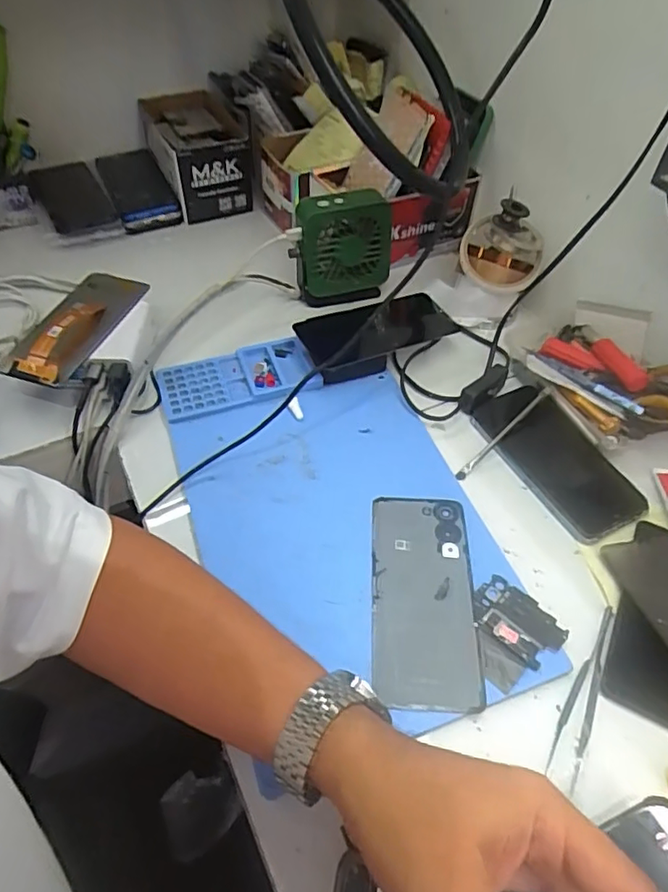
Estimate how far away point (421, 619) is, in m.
0.411
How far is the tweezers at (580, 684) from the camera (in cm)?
37.8
